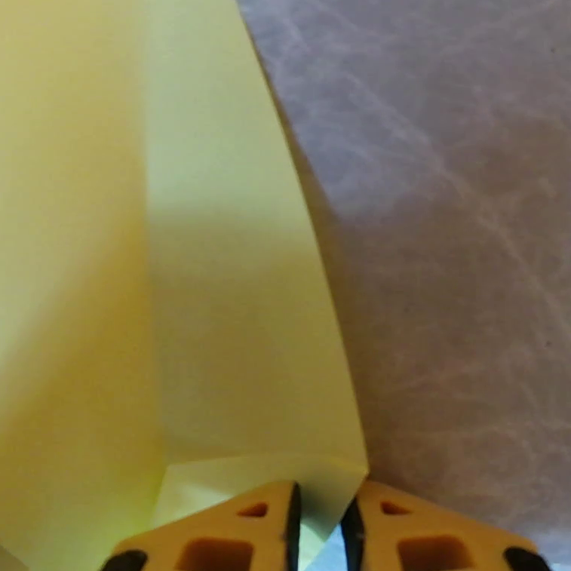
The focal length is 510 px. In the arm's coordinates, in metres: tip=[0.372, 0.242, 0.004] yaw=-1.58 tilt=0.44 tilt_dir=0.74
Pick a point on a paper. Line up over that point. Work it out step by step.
Paper: at (141, 184)
Spot straight below the gripper: (327, 484)
Error right in the image ≈ -0.035 m
Error up in the image ≈ 0.057 m
Image right, in the arm's axes = (cos(yaw), sin(yaw)) = (cos(-1.58), sin(-1.58)) = (-0.009, -1.000)
Image up, in the arm's axes = (-sin(yaw), cos(yaw)) = (1.000, -0.009)
Move = error right * image right + error up * image up = -0.035 * (-0.009, -1.000) + 0.057 * (1.000, -0.009) = (0.057, 0.034) m
New position = tip + move = (0.372, 0.242) + (0.057, 0.034) = (0.429, 0.276) m
Length of the move = sqrt(0.057^2 + 0.034^2) = 0.066 m
Lined up before moving (within 0.02 m)? 0.066 >= 0.02, so no
